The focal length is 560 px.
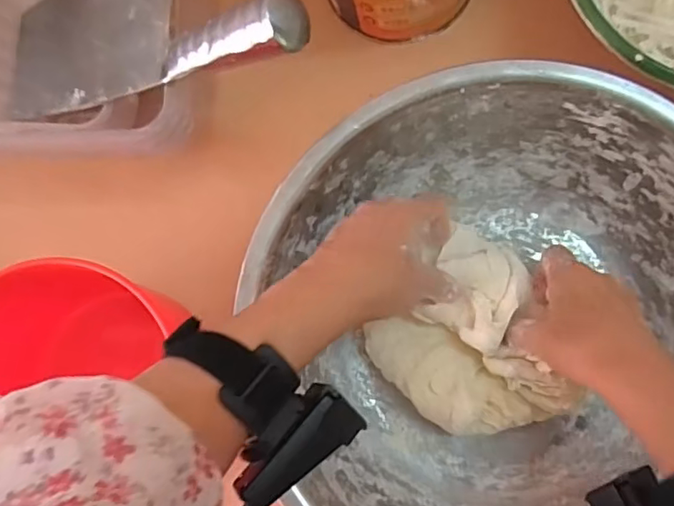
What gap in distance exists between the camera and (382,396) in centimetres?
44.2

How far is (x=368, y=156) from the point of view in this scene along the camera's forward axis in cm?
38.8

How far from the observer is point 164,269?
0.522 meters

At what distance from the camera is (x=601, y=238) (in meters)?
0.420

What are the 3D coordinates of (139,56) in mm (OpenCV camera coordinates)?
(-128, -127, 393)

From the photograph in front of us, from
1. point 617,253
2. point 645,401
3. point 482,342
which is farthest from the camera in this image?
point 617,253

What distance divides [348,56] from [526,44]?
153 millimetres

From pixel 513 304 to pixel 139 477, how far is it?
0.850ft

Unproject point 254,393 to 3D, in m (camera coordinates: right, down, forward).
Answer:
(-0.038, 0.067, 0.265)

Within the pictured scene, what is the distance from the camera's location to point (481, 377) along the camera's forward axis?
1.303 ft

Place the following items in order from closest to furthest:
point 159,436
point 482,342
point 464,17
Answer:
point 159,436 < point 482,342 < point 464,17

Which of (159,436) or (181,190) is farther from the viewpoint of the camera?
(181,190)

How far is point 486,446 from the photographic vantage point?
0.423 m

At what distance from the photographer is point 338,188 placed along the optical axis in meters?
0.397

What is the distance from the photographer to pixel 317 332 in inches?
11.57

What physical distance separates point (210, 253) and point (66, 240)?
0.122 meters

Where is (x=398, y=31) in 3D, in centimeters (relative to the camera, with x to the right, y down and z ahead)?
(5.1, -17.8, 46.3)

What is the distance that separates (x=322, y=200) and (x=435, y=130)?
0.093 metres

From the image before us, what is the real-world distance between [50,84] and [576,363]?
43.7cm

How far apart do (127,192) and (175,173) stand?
4.4cm

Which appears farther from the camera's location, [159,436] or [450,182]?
[450,182]

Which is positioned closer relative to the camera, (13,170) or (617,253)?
(617,253)

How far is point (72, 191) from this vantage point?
50.2 cm
